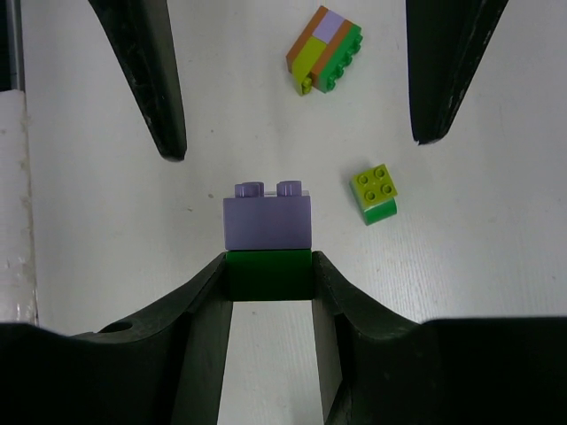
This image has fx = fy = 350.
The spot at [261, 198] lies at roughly 12.6 centimeters from the camera.
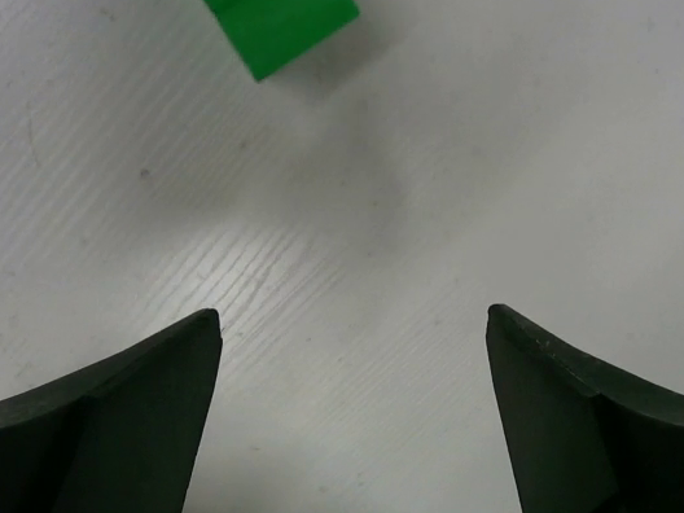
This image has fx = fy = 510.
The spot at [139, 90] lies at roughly 17.2 centimeters from the camera.
